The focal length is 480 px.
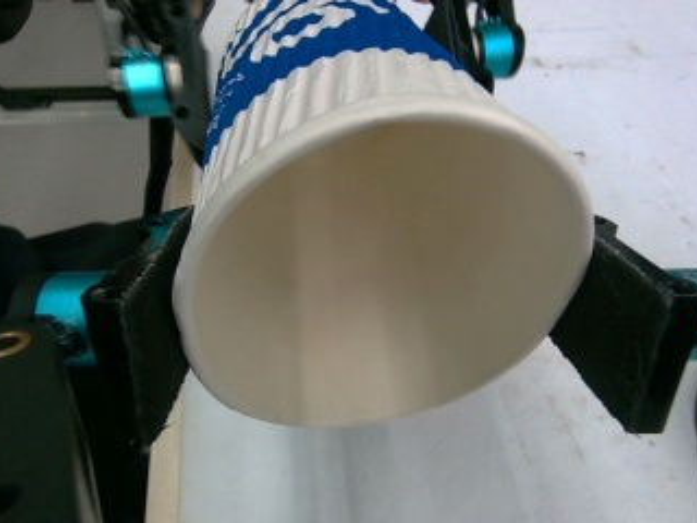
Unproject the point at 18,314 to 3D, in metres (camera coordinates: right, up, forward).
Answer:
(-0.056, -0.009, 0.078)

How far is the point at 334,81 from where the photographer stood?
0.07 m

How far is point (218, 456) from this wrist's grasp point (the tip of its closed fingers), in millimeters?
123

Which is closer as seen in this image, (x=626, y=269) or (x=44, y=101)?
(x=626, y=269)

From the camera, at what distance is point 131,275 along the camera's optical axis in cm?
7.4

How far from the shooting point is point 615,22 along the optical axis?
0.46 metres

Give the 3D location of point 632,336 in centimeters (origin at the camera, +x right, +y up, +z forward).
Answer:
(4.8, -1.3, 8.2)

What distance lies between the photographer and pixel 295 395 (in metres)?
0.10

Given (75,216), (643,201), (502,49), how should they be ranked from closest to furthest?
(502,49), (643,201), (75,216)

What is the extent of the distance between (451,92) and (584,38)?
17.86 inches

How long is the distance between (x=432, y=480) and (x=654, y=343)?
0.14 m

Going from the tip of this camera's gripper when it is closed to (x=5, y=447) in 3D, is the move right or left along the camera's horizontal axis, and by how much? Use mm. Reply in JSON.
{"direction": "left", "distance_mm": 42}

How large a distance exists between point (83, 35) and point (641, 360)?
1985 millimetres

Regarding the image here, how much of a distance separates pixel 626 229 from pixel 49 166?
1.37 m

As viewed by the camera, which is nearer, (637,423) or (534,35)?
(637,423)

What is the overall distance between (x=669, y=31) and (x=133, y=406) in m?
0.56

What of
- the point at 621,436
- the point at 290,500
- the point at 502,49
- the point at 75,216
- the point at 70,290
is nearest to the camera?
the point at 70,290

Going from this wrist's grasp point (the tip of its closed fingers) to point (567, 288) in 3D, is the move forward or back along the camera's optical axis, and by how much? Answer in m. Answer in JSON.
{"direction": "back", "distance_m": 0.020}

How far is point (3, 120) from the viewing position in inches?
52.40

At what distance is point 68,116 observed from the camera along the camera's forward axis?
1.36 meters

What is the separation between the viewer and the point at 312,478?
18.9cm

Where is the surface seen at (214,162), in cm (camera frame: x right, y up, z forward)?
(-2.3, 1.7, 7.9)

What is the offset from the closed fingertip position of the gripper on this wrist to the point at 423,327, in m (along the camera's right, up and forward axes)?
(0.011, -0.008, -0.010)

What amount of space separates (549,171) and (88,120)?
5.086 ft

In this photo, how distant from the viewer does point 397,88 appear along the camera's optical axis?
0.218 ft

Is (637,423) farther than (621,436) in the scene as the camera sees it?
No

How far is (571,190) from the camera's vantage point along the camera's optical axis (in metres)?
0.08
